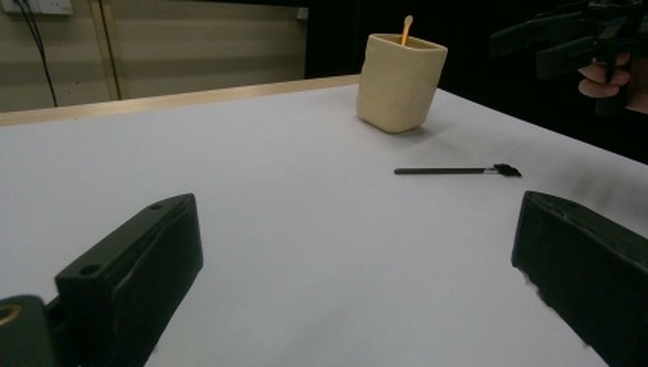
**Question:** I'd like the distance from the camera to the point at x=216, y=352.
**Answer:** 7 in

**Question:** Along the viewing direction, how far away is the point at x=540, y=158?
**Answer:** 18 in

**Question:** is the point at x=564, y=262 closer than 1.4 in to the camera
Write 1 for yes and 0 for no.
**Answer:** 0

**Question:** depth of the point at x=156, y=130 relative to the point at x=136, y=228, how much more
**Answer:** 11 in

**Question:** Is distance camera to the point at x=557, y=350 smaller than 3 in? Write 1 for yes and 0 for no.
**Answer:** 0

